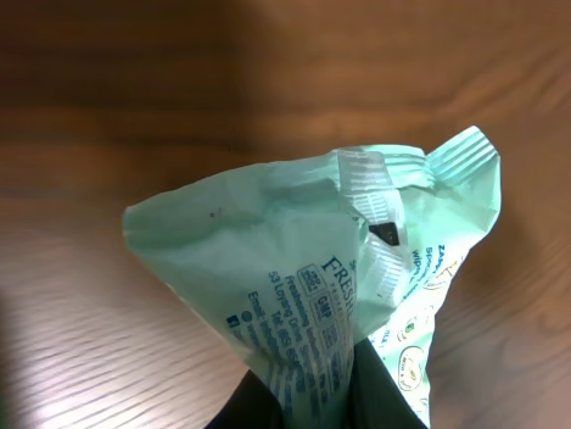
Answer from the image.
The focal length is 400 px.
Q: What's the distance from my viewpoint to point (161, 129) (centimeters)? Return JSON.
A: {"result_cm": 17}
Q: How far apart are point (161, 129) and point (547, 361) in real space, point to point (centimeters)? Return JSON.
A: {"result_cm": 40}
Q: So how far away from us is point (547, 361) in this picture (centimeters)? Return JSON.
A: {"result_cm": 36}
Q: From where the camera is, is point (334, 56) the more distant one compared to point (438, 27)? Return JSON.
A: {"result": false}
Q: What distance is point (522, 76) from the camera at (centimeters)? Return JSON.
A: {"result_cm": 30}
Q: need distance point (522, 76) to point (128, 388)
(Unit: centimeters) Return JSON.
A: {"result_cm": 34}
